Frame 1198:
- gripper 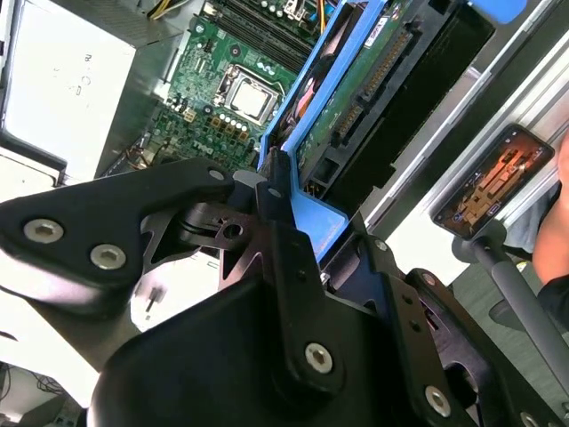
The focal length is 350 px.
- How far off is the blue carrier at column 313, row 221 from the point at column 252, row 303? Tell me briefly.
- Estimated: 6.3 centimeters.
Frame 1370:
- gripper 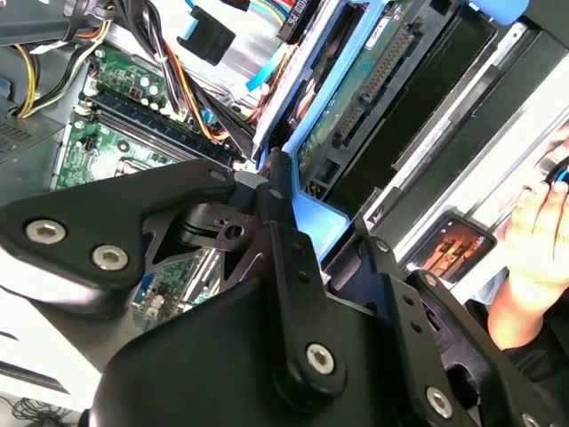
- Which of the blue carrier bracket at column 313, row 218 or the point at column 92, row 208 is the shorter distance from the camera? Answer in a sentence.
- The point at column 92, row 208 is in front.
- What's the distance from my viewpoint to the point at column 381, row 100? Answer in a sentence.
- The camera is 12.8 centimeters from the point at column 381, row 100.
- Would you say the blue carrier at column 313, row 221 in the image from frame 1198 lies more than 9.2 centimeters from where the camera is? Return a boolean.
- true
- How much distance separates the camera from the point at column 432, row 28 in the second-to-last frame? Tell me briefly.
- Roughly 10.6 centimeters from the viewpoint.
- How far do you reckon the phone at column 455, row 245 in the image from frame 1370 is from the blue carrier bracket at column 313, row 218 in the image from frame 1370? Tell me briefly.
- Straight line: 34.3 centimeters.
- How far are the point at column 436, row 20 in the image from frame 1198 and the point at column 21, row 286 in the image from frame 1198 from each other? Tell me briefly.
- About 12.5 centimeters.
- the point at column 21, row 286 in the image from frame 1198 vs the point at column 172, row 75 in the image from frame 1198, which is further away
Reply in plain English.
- the point at column 172, row 75 in the image from frame 1198
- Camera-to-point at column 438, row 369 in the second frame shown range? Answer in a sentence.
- It's about 7.5 centimeters away.
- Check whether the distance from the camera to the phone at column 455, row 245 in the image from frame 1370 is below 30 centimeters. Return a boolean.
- false
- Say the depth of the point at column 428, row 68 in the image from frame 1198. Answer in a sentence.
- I'd say 11.1 centimeters.
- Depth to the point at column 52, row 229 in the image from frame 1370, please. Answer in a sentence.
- Its depth is about 6.5 centimeters.
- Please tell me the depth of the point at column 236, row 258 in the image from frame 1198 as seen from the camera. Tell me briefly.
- Roughly 11.0 centimeters.
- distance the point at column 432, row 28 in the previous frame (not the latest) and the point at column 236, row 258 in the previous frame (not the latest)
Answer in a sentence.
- They're about 9.3 centimeters apart.
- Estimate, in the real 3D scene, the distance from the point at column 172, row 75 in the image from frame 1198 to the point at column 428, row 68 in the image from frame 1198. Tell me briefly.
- About 35.5 centimeters.
